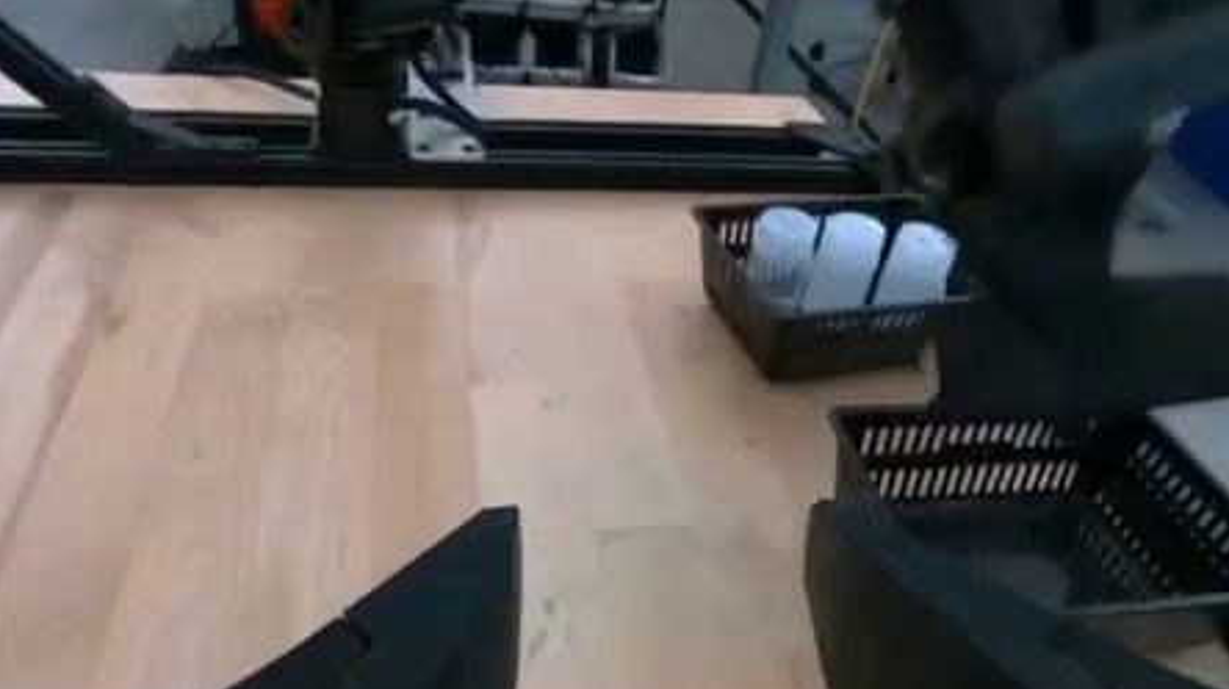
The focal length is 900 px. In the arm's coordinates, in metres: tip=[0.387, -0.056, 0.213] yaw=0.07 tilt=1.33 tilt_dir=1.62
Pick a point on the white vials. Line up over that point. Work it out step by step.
White vials: at (845, 250)
Where the gripper would land: below the image
Gap right in the image ≈ 0.149 m
Gap up in the image ≈ 0.368 m
Image right, in the arm's axes = (cos(yaw), sin(yaw)) = (cos(0.07), sin(0.07)) = (0.998, 0.070)
Image up, in the arm's axes = (-sin(yaw), cos(yaw)) = (-0.070, 0.998)
Move = gap right × image right + gap up × image up = 0.149 × (0.998, 0.070) + 0.368 × (-0.070, 0.998) = (0.123, 0.378) m
Target = tip + move = (0.387, -0.056) + (0.123, 0.378) = (0.510, 0.322) m
Distance to move = √(0.123² + 0.378²) = 0.398 m
Lined up to begin with (within 0.02 m)? 0.398 ≥ 0.02, so no
